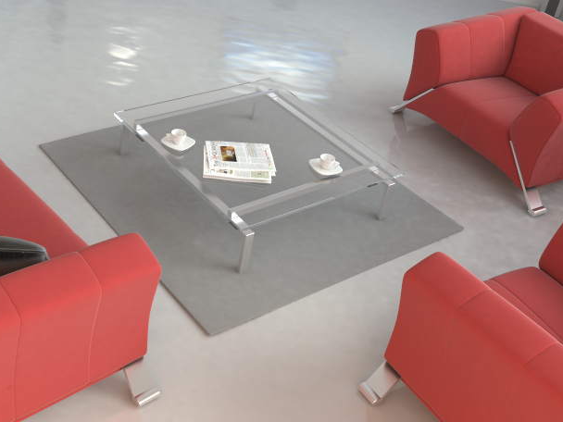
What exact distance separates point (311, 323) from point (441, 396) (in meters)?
0.73

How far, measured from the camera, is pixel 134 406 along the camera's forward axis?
320 cm

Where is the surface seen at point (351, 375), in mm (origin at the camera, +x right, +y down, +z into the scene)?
(291, 689, 3541)

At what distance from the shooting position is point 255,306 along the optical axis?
3762 mm

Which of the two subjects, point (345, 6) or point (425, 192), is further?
point (345, 6)

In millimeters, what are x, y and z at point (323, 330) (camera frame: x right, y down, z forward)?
(185, 532, 3729)

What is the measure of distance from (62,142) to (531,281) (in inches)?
102

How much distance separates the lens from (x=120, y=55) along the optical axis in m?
5.61

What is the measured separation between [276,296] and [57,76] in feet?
7.75

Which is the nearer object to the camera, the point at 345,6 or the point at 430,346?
the point at 430,346

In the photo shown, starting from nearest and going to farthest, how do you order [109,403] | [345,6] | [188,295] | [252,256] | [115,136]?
[109,403] < [188,295] < [252,256] < [115,136] < [345,6]

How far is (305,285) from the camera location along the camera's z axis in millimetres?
3950

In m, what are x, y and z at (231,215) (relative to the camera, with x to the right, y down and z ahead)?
(-0.23, 0.02, 3.82)

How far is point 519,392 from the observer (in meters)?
2.85

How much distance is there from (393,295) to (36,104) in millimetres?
2452

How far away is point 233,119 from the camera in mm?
4546

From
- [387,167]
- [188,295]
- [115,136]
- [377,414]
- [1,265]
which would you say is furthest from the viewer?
[115,136]

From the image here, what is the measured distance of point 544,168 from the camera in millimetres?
4761

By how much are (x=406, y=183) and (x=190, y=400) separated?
2.12 m

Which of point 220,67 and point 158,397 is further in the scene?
point 220,67

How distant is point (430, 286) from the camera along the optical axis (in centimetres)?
308

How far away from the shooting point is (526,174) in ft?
15.5

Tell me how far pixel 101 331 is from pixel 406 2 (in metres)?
5.28
